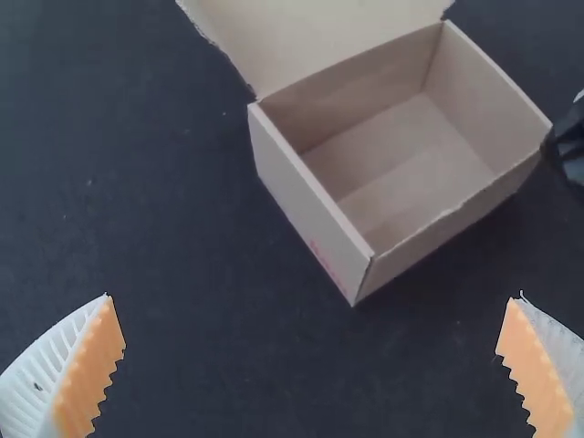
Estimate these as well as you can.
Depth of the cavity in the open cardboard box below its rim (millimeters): 90
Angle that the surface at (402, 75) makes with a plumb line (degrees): 0
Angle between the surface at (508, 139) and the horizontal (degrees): 89
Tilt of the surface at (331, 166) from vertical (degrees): 89
